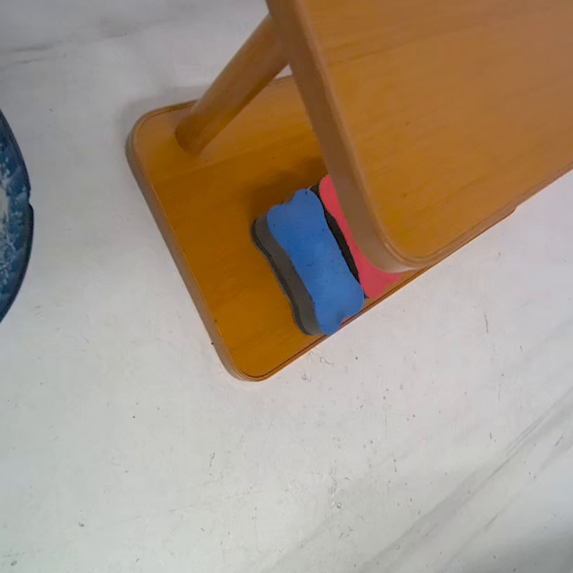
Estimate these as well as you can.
The blue eraser located at (292, 233) is approximately 0.038 metres in width.
Lengthwise, the blue eraser located at (292, 233) comes in at around 0.068 metres.
